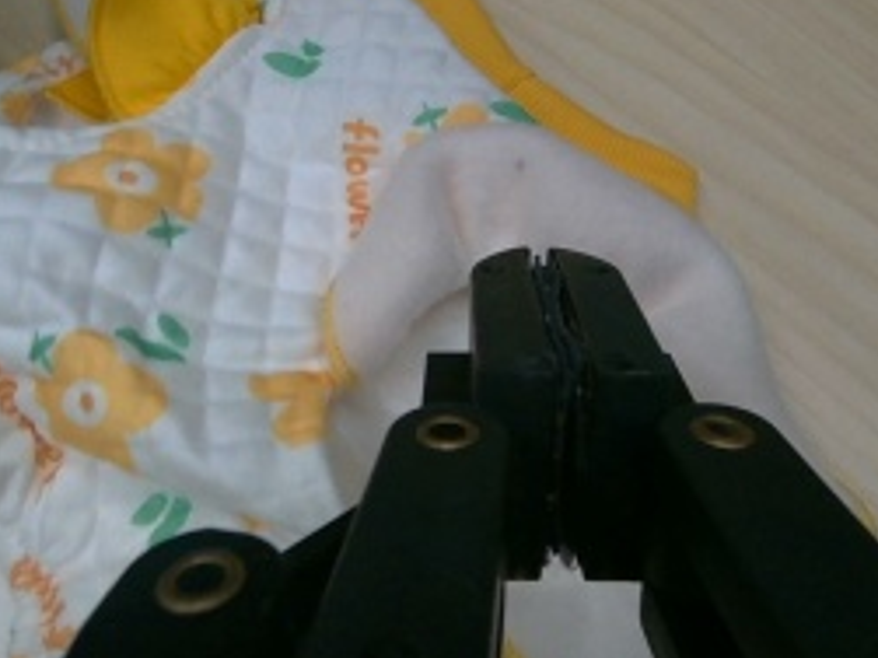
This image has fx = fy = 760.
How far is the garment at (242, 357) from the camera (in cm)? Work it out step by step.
Actual size ≈ 15.6 cm
Endpoints: (12, 599), (520, 68)
Apparent size = sqrt((520 - 12)^2 + (599 - 68)^2) = 735 px
Depth = focal length * actual size / apparent size = 760 * 15.6 / 735 = 16.1 cm
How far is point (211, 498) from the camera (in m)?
0.136
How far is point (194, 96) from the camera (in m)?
0.177
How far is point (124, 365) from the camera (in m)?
0.144
